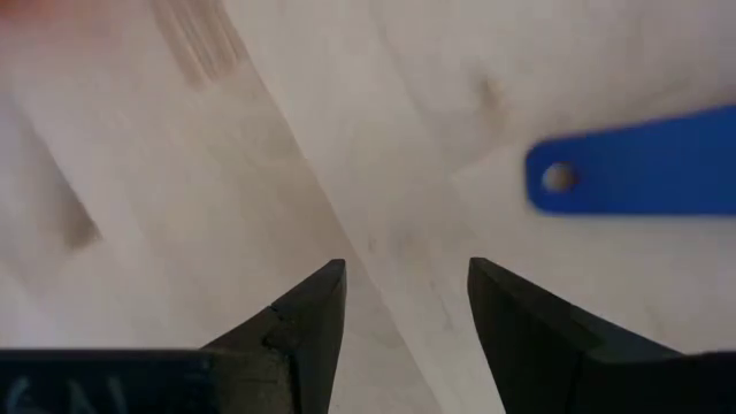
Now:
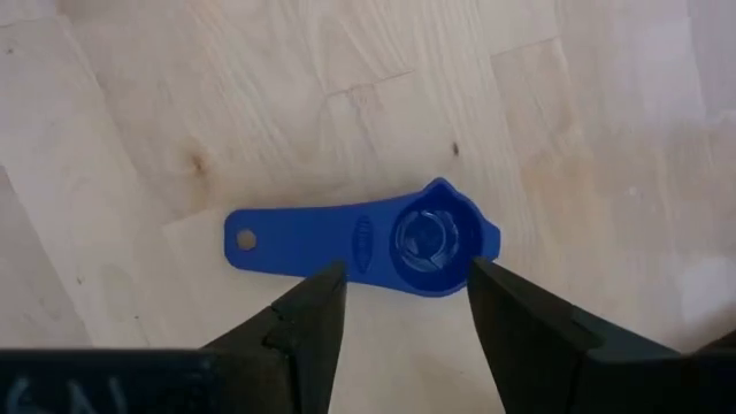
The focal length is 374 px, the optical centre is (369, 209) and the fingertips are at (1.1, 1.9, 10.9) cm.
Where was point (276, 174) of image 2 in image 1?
[593, 83]
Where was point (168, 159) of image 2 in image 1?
[454, 90]
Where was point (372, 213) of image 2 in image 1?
out of view
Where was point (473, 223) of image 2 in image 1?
out of view
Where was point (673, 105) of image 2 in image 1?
out of view
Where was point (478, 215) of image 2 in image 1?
out of view
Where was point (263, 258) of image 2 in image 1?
[582, 198]
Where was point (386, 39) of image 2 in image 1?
out of view
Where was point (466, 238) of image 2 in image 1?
out of view
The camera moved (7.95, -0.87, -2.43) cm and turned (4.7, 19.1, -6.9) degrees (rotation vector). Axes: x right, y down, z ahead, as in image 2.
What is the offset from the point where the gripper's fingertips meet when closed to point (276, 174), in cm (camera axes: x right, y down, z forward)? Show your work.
Same point in image 1: (593, 83)
Lens distortion: small
Without the rotation = (593, 83) rotated by (-4.7, -19.1, 6.9) degrees = (454, 147)
Shift in x = 454 - 276 = 178 px
Pixels from centre = 454 - 369 = 85 px
Depth = (focal length * move right - pixels from centre * move ahead) / shift = (374 * 7.95 - 85 * (-2.43)) / 178 = (2973.3 - (-206.55)) / 178 = 3179.85 / 178 = 17.9 cm
Right of the camera = (x - centre x) * depth / focal length = (276 - 369) * 17.9 / 374 = -4.5 cm
Down from the camera = (y - centre y) * depth / focal length = (174 - 209) * 17.9 / 374 = -1.7 cm
From the fingertips = (right, down, depth) - fingertips = (-4.5, -1.7, 17.9) - (1.1, 1.9, 10.9) = (-5.6, -3.6, 7.0) cm
Between the fingers? no
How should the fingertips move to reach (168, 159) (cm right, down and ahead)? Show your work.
Same point in image 1: (454, 90)
Lens distortion: small
Without the rotation = (454, 90) rotated by (-4.7, -19.1, 6.9) degrees = (339, 129)
Shift in x = 339 - 168 = 171 px
Pixels from centre = 339 - 369 = -30 px
Depth = (focal length * move right - pixels from centre * move ahead) / shift = (374 * 7.95 - (-30) * (-2.43)) / 171 = (2973.3 - 72.9) / 171 = 2900.4 / 171 = 17.0 cm
Right of the camera = (x - centre x) * depth / focal length = (168 - 369) * 17.0 / 374 = -9.1 cm
Down from the camera = (y - centre y) * depth / focal length = (159 - 209) * 17.0 / 374 = -2.3 cm
From the fingertips = (right, down, depth) - fingertips = (-9.1, -2.3, 17.0) - (1.1, 1.9, 10.9) = (-10.2, -4.2, 6.1) cm
Between the fingers? no
